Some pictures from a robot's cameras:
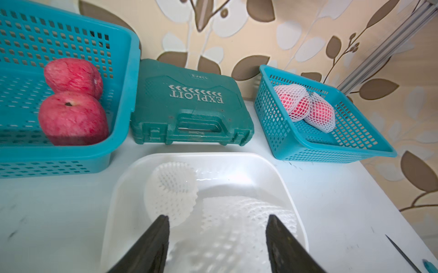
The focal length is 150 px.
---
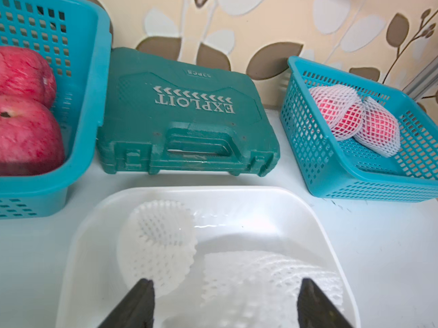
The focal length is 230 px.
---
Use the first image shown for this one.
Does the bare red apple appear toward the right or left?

left

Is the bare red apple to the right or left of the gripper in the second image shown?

left

